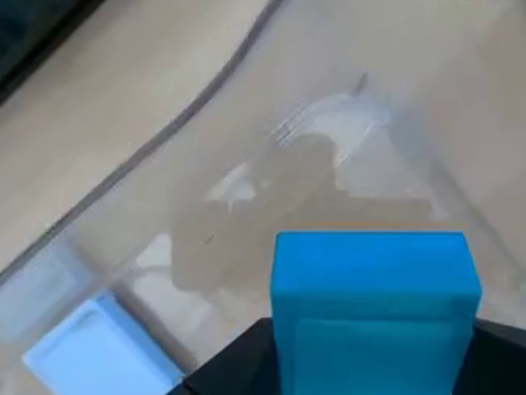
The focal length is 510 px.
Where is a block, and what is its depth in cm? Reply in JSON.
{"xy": [375, 289], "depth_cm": 8.4}
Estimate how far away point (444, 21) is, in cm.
18.5
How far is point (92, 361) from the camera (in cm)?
17.9
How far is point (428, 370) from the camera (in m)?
0.094
